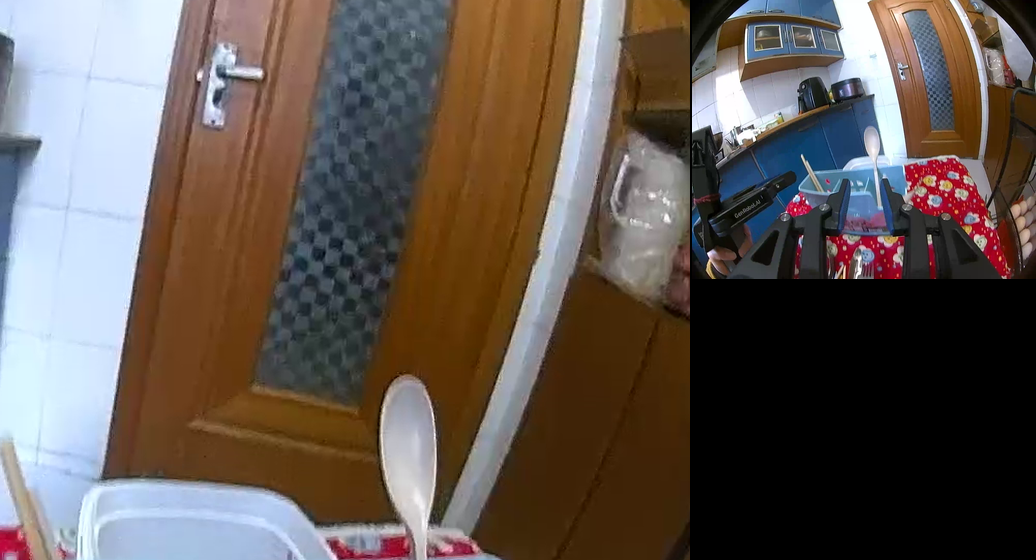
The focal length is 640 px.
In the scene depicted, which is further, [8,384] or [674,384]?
[8,384]

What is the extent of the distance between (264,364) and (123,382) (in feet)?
1.06

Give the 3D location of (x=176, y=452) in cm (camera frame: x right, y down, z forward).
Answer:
(-38.8, 40.0, 141.1)

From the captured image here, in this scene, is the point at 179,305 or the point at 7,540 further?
the point at 179,305

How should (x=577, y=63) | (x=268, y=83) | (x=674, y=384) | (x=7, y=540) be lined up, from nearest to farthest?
(x=7, y=540) < (x=674, y=384) < (x=268, y=83) < (x=577, y=63)

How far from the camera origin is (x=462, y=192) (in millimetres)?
1417

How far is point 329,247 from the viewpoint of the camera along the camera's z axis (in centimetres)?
139.2

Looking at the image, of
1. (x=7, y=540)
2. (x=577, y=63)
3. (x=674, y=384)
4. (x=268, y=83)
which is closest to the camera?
(x=7, y=540)

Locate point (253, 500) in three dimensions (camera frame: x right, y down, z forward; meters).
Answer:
(-0.051, 0.128, 0.355)

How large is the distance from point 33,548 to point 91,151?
4.125 feet

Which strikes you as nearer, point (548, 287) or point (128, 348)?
point (128, 348)

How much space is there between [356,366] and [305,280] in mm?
233

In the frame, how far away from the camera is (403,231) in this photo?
1.42 m

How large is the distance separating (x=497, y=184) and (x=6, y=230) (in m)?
1.08

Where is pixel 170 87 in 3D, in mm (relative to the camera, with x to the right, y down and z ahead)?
(-337, -409, 1262)

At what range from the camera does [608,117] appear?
1351mm

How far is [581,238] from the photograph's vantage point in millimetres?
1382

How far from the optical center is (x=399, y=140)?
4.512 ft

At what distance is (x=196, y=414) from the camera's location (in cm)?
140.4

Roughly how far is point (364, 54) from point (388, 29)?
0.270 ft

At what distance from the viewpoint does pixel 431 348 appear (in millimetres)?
1472

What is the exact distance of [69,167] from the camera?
127.7 cm

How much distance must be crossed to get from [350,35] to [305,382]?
77.8 centimetres
